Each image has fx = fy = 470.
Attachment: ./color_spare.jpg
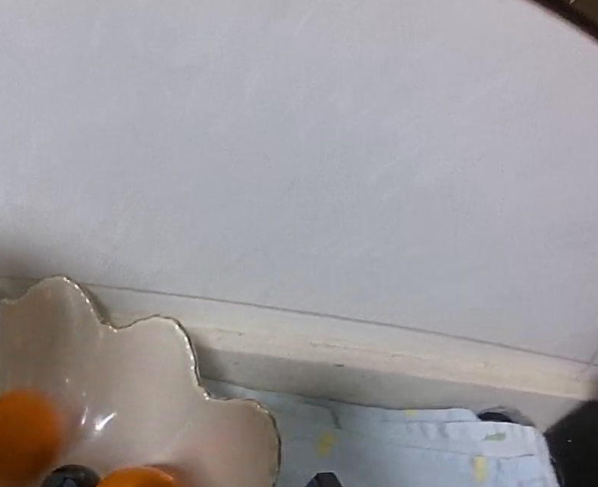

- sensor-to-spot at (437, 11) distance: 17 cm
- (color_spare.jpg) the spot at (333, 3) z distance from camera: 17 cm
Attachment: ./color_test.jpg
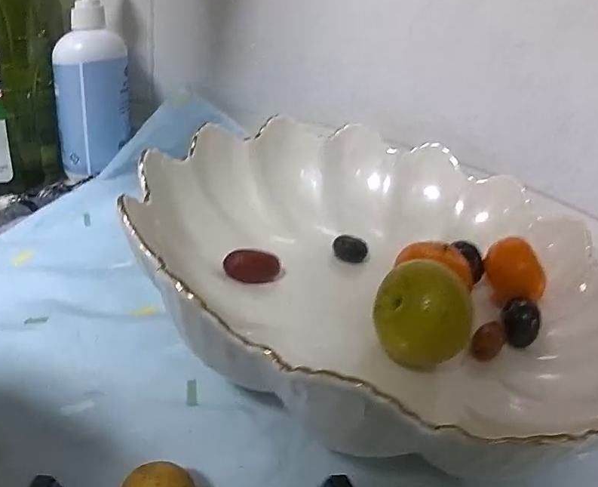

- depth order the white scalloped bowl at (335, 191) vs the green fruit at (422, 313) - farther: the white scalloped bowl
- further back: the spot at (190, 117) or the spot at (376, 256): the spot at (190, 117)
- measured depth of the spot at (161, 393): 18 cm
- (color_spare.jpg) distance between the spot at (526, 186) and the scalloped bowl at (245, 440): 18 cm
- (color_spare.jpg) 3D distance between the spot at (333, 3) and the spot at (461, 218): 12 cm
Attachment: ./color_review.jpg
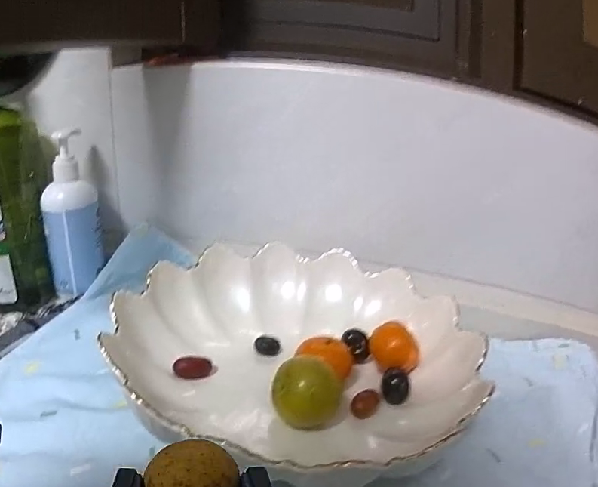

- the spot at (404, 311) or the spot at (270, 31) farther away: the spot at (270, 31)
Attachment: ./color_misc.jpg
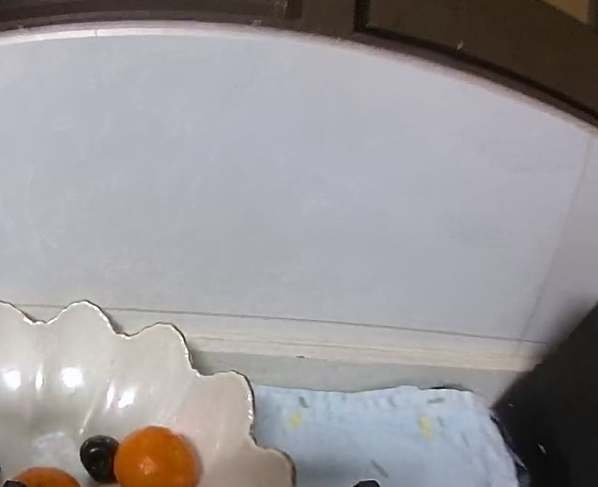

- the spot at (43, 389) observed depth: 26 cm
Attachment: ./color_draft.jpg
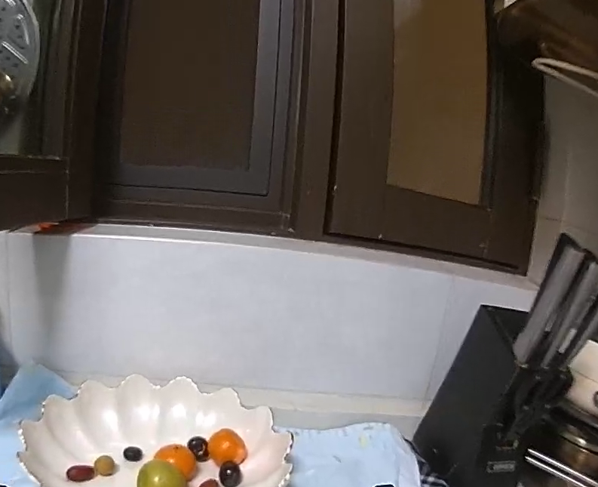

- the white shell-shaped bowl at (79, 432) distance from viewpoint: 46 cm
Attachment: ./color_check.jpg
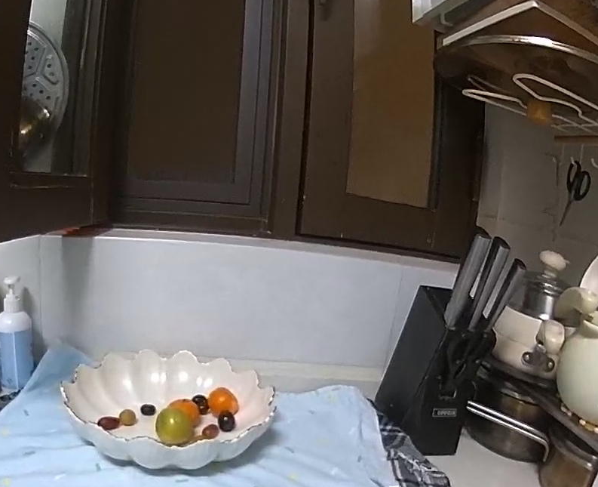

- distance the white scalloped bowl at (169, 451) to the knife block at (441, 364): 38 cm
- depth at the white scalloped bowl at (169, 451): 44 cm
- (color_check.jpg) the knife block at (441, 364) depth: 61 cm
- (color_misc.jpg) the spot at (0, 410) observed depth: 24 cm
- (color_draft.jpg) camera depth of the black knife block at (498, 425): 46 cm
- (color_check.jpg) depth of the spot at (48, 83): 61 cm
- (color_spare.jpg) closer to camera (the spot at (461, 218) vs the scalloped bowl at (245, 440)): the scalloped bowl at (245, 440)
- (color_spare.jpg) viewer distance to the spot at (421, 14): 17 cm
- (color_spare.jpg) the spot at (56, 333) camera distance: 20 cm
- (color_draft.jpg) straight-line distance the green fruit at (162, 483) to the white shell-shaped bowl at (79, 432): 15 cm
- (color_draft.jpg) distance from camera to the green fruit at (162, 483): 38 cm
